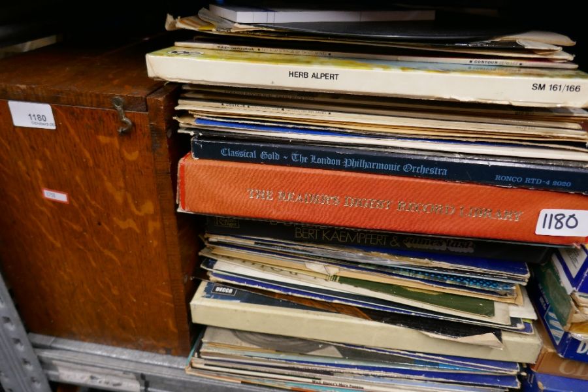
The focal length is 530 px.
Which thing is bigger actually, the metal clasp at pixel 122,115 or the record album spine at pixel 376,239? the record album spine
Calculate the distance from the record album spine at pixel 376,239 to the metal clasp at pixel 122,115. 25.1 cm
